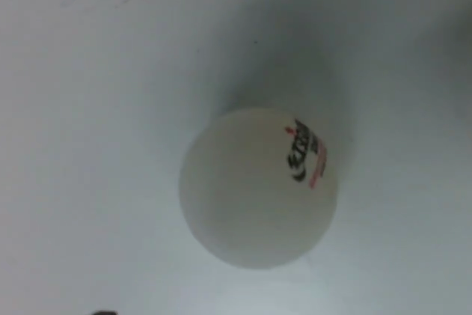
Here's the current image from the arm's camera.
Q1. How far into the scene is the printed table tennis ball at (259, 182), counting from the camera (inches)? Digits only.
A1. 6.3

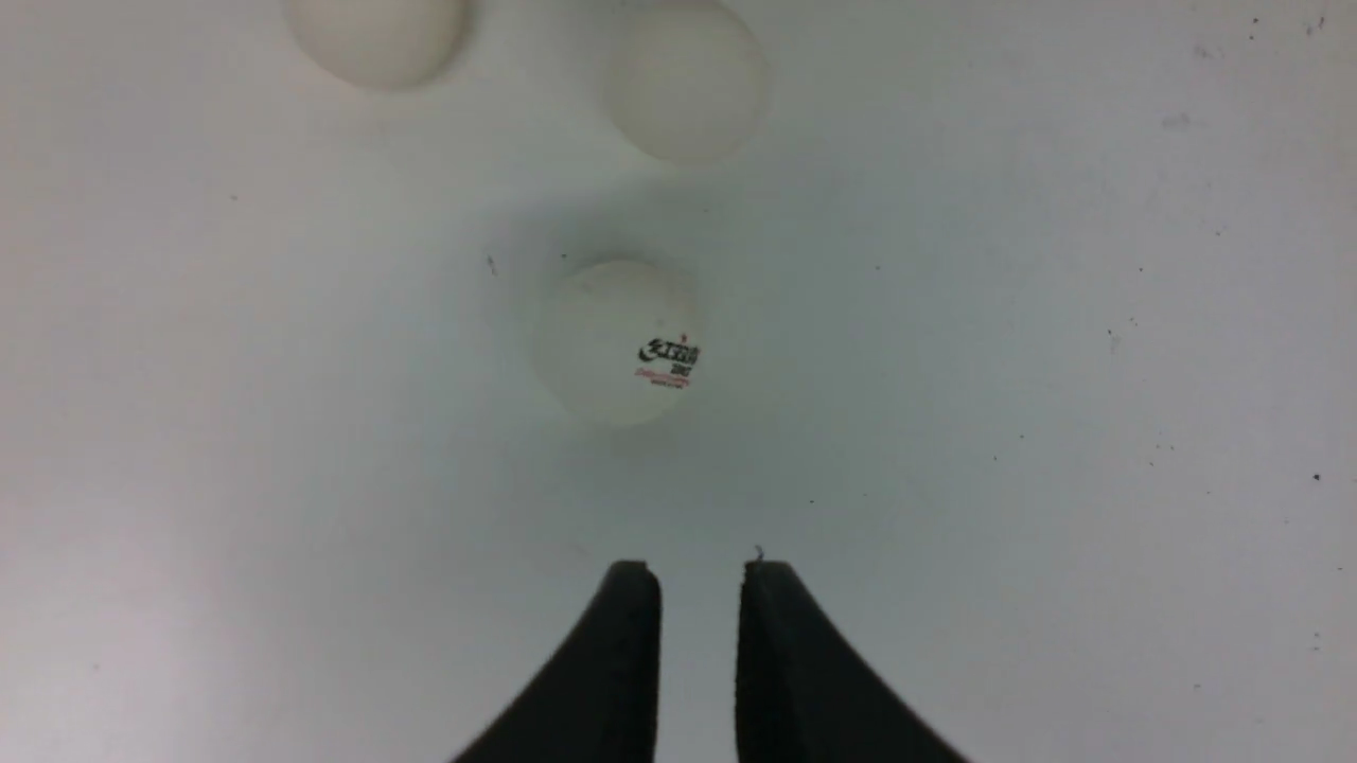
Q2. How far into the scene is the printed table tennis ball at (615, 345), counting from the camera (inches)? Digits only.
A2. 10.1

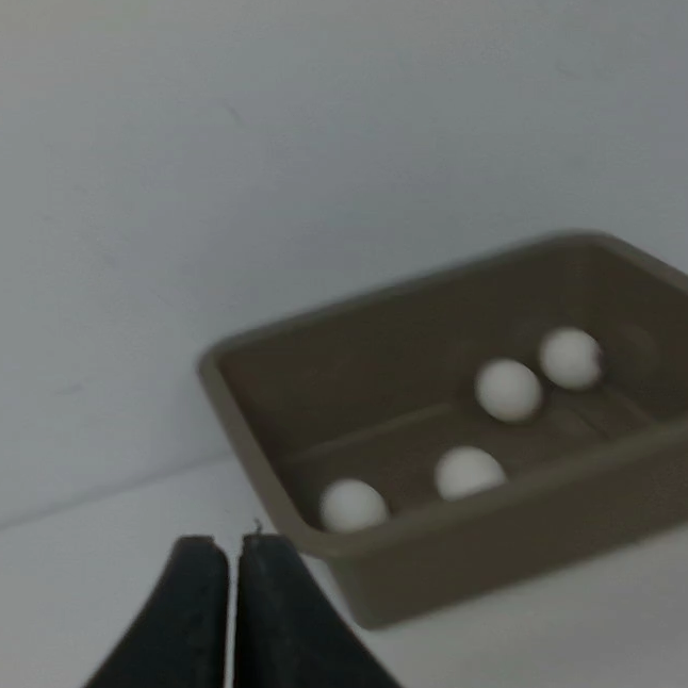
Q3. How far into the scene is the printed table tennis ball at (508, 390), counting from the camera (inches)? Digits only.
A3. 25.1

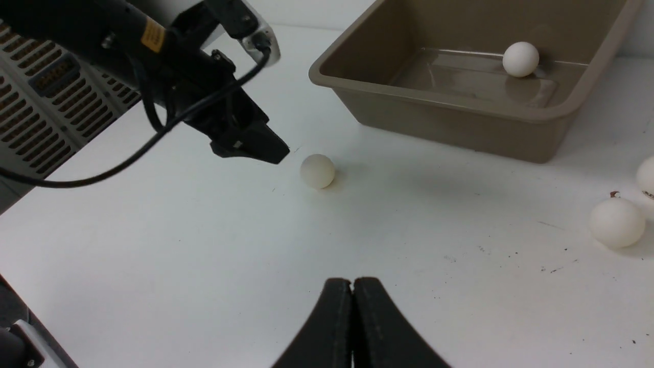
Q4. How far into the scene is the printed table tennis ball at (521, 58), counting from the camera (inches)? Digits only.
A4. 20.8

